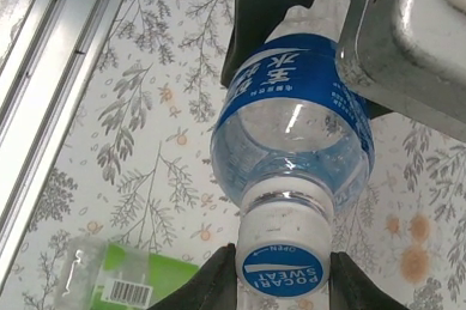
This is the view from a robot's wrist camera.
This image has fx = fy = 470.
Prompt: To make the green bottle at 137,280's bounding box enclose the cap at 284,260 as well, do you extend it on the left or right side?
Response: right

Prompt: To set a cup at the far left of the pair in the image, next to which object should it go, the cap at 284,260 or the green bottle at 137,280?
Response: the green bottle

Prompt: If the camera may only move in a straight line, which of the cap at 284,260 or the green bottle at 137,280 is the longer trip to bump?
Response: the green bottle

